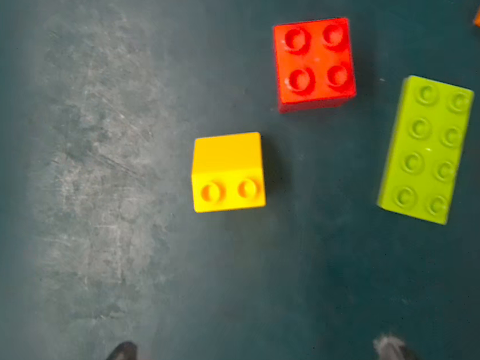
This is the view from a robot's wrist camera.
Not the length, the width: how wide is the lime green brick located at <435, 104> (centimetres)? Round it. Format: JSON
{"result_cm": 3}
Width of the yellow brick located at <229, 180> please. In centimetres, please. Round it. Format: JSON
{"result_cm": 3}
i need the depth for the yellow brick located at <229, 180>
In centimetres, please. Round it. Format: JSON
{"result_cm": 17}
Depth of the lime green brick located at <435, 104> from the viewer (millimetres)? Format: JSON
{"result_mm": 192}
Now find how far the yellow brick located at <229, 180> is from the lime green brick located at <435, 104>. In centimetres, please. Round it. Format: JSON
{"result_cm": 11}
